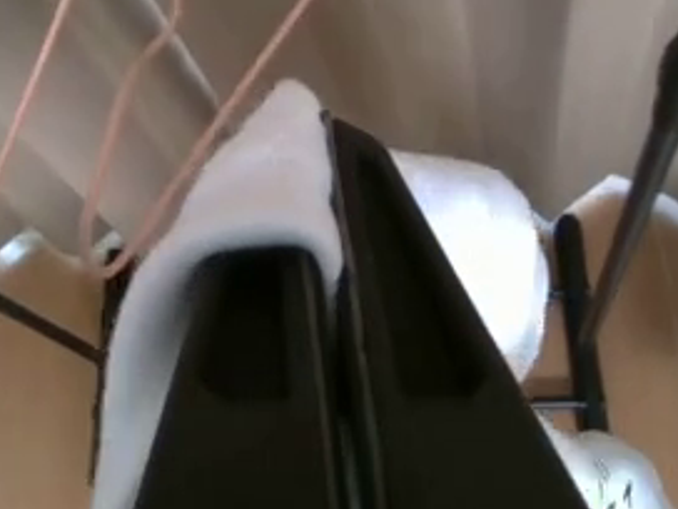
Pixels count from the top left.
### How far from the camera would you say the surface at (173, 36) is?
around 831 millimeters

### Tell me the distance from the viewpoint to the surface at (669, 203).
around 1333 millimeters

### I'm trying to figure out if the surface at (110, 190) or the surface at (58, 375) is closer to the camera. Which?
the surface at (110, 190)

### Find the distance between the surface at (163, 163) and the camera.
around 1196 millimeters

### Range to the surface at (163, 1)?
around 776 millimeters

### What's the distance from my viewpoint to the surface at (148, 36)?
around 830 millimeters

